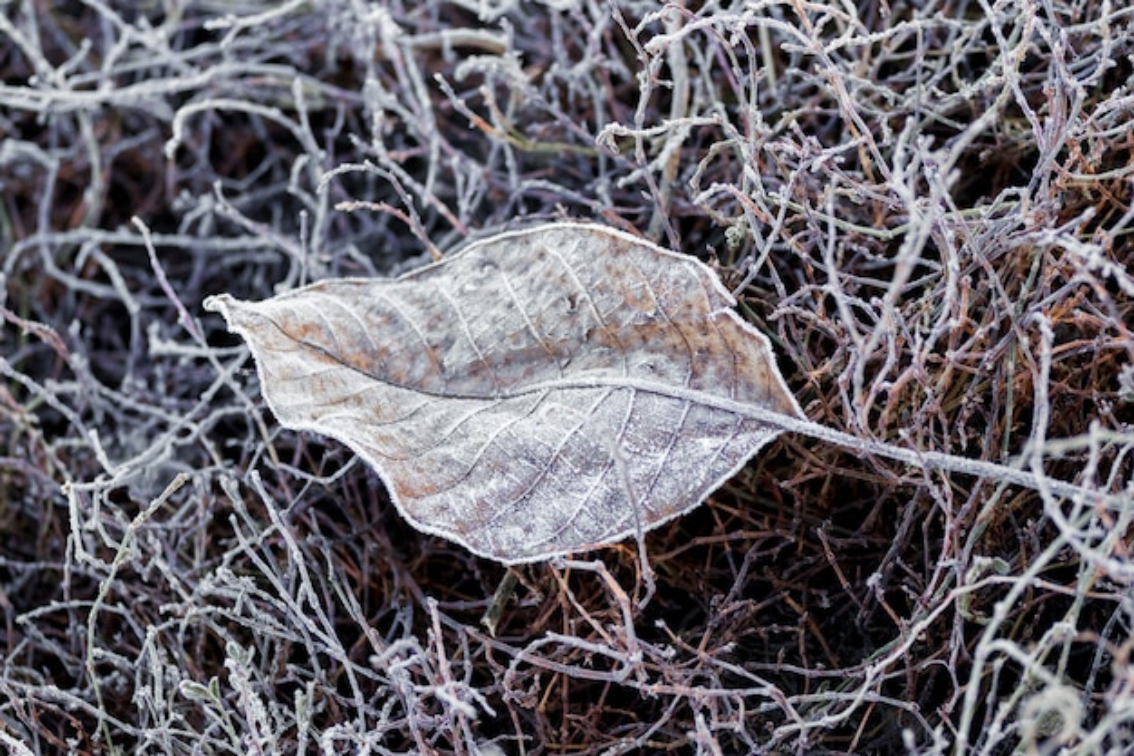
In reality, the frozen plant debris @ 526,387 is 1.6 in wide.
From where the picture was taken, the frozen plant debris @ 526,387 is about 9.7 in away.
